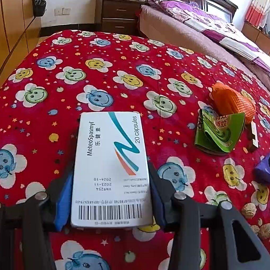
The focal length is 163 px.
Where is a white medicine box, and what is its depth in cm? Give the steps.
Pixel: (112, 168)
Edge pixels: (74, 169), (148, 169)
Apparent size = 148 - 74 = 74 px
Actual size ≈ 4.7 cm
Depth = focal length · actual size / apparent size = 163 · 4.7 / 74 = 10.4 cm
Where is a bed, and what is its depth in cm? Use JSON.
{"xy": [207, 36], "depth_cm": 91.0}
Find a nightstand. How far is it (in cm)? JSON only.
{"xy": [117, 15], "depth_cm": 137.3}
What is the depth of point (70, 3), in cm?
139.6
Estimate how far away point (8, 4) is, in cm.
50.1
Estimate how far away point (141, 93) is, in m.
0.19
